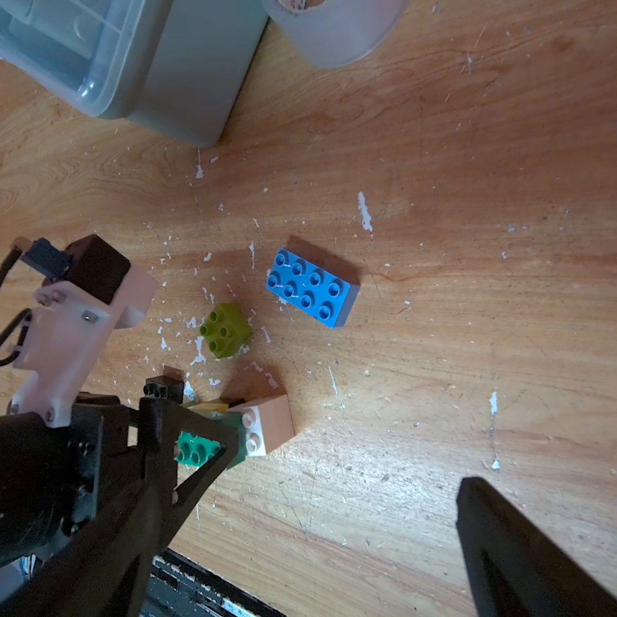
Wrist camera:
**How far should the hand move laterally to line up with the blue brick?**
Left 0.8 cm.

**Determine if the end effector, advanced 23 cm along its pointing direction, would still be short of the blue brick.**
No.

